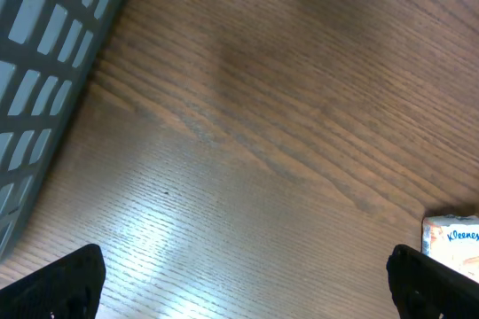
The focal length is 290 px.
Relative to the hand, does the crinkled packet near (455, 235) fall on the left or right? -> right
How far is the crinkled packet near (455, 235) in front of your fingers, counting only the gripper's forward direction, in metres? -> 0.135
